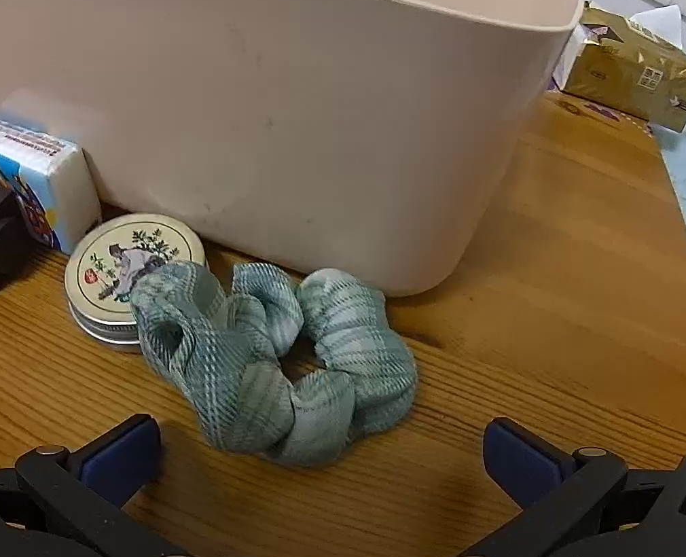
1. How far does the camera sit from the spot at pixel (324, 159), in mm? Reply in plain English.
Depth: 145 mm.
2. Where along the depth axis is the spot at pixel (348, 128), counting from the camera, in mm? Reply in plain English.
The depth is 134 mm.
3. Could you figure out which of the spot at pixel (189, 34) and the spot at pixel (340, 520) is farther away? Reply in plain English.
I'd go with the spot at pixel (340, 520).
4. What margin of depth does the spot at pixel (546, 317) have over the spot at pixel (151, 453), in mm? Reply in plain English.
About 90 mm.
